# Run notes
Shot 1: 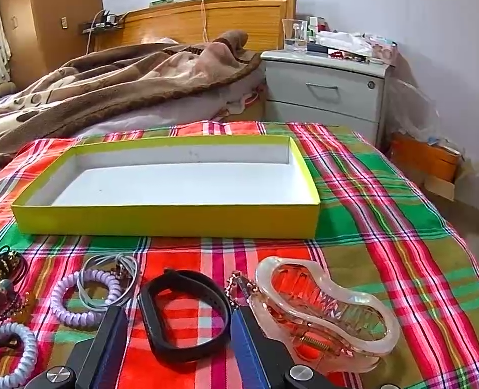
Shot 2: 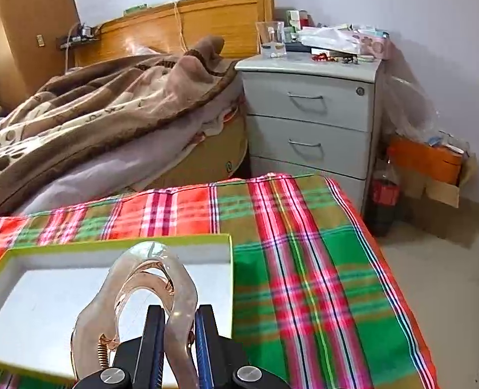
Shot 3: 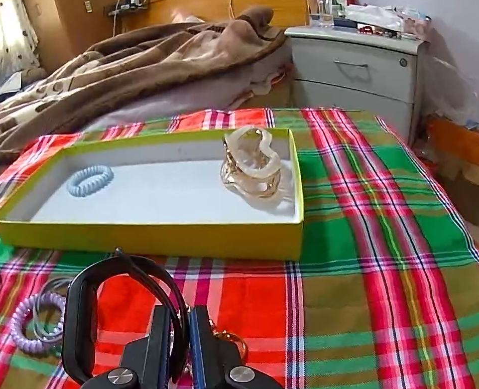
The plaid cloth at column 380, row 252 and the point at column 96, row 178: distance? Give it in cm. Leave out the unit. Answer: 29.7
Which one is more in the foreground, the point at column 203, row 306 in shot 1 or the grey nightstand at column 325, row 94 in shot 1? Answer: point at column 203, row 306 in shot 1
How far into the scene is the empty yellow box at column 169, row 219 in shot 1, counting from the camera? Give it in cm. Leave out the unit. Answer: 24.1
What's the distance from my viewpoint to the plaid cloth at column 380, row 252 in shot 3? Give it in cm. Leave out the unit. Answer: 20.8
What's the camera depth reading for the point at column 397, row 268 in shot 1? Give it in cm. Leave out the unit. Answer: 22.2
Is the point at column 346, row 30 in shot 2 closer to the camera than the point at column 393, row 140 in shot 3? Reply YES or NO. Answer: NO
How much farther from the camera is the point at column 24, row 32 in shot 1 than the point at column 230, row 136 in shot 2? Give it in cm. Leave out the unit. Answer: 64.4
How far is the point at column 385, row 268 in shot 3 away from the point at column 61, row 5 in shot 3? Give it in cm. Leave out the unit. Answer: 222.7
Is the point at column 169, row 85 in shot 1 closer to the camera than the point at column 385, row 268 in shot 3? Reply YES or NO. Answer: NO
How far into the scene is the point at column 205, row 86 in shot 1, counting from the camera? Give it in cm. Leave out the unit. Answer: 79.4
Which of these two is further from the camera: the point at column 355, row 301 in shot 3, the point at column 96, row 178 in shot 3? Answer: point at column 96, row 178 in shot 3
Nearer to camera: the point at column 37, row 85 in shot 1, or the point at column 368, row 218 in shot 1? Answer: point at column 368, row 218 in shot 1
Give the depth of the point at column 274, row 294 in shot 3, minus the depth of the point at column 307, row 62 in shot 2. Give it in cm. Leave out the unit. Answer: -62.8
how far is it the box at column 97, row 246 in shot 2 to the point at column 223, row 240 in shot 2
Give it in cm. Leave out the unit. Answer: 13.6
